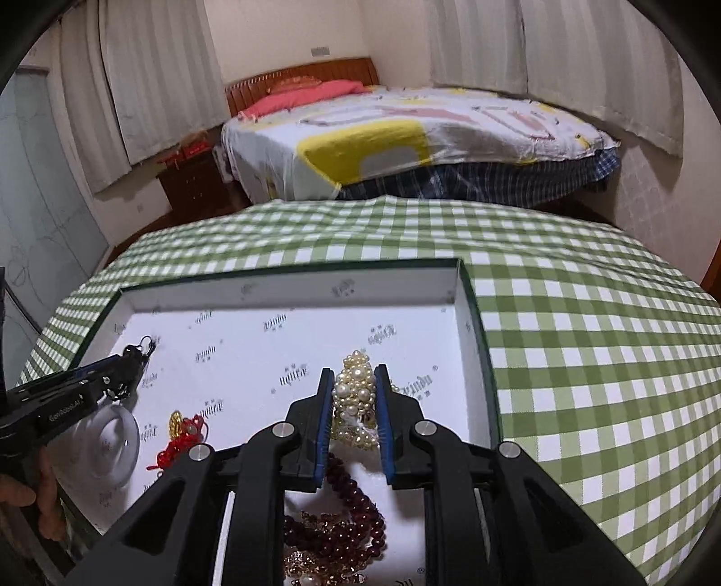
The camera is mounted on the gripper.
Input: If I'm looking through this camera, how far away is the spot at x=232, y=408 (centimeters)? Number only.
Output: 14.5
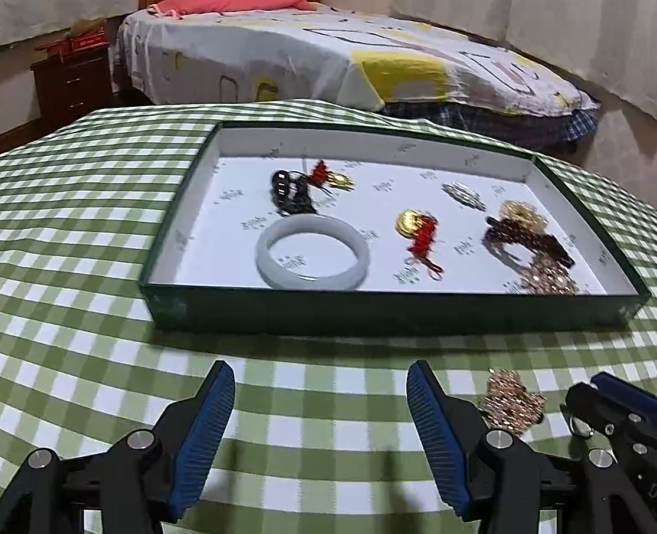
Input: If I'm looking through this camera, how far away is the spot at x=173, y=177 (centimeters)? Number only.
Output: 28.3
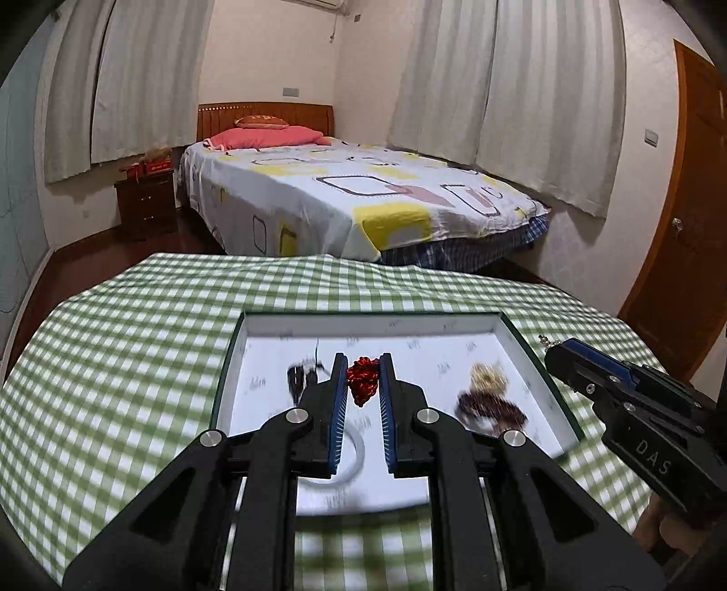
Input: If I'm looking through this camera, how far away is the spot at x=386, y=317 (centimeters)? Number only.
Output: 31.4
